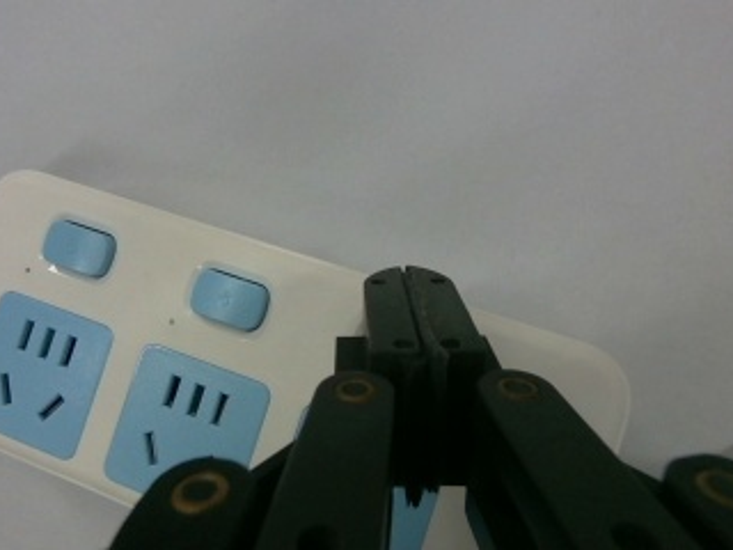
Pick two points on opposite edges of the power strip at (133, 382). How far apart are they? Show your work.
Actual span ≈ 6.9 cm
Endpoints: (99, 492), (185, 219)
Span in the image = sqrt((185 - 99)^2 + (492 - 219)^2) = 286 px
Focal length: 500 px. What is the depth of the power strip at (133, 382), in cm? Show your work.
Distance from the camera = focal length * actual span / span in the image = 500 * 6.9 / 286 = 12.1 cm
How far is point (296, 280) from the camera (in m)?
0.12
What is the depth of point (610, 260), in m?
0.14
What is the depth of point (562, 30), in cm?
14.5
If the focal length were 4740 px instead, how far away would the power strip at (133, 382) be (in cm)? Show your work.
Distance from the camera = focal length * actual span / span in the image = 4740 * 6.9 / 286 = 114.4 cm
